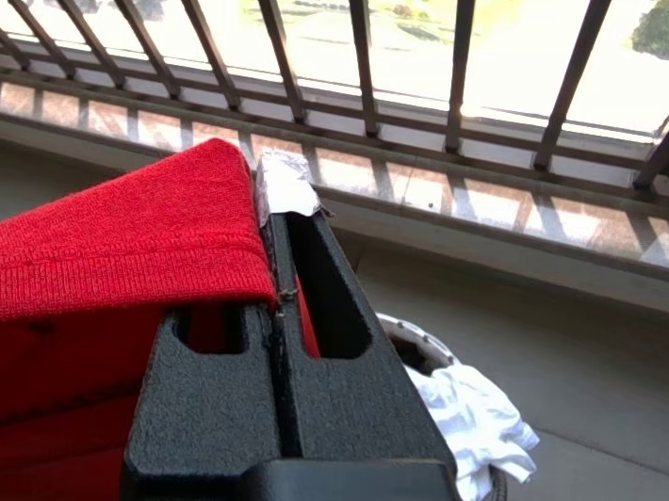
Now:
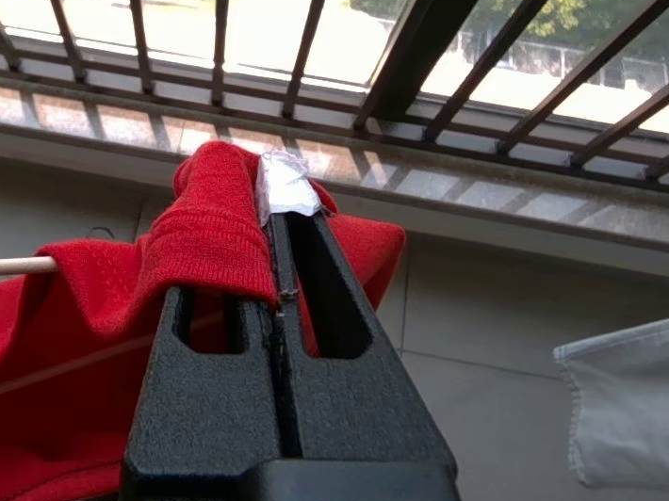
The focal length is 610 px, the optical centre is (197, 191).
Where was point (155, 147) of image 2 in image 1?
[376, 196]
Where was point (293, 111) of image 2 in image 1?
[549, 163]
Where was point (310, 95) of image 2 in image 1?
[574, 145]
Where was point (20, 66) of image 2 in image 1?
[240, 106]
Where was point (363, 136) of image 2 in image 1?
[648, 198]
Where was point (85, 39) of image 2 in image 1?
[307, 78]
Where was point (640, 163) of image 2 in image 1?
out of view
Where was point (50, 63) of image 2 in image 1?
[269, 103]
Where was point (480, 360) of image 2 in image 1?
out of view
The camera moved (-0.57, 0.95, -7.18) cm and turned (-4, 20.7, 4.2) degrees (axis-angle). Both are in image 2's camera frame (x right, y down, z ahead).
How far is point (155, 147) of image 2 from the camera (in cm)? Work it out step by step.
In image 1: (376, 196)
Lens distortion: small
With the camera's turn undone = (376, 196) rotated by (4, -20.7, -4.2) degrees = (149, 149)
Disparity in x = 149 − 155 = -6 px, too small to triangulate
Estimated depth ≈ 117.2 cm
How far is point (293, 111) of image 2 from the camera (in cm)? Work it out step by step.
In image 1: (549, 163)
Lens distortion: small
With the camera's turn undone = (549, 163) rotated by (4, -20.7, -4.2) degrees = (294, 111)
Disparity in x = 294 − 293 = 1 px, too small to triangulate
Estimated depth ≈ 112.0 cm
